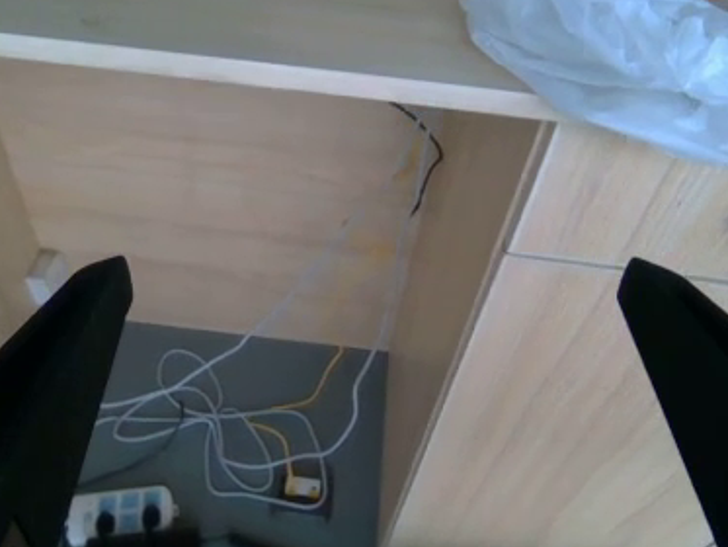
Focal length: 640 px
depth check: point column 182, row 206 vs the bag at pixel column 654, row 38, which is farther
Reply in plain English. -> Comparing point column 182, row 206 with the bag at pixel column 654, row 38, the object at greater depth is point column 182, row 206.
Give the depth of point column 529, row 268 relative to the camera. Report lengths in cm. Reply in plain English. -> Judging by eye, point column 529, row 268 is 56.4 cm from the camera.
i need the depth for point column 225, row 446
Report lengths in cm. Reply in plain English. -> From the lens, point column 225, row 446 is about 123.2 cm away.
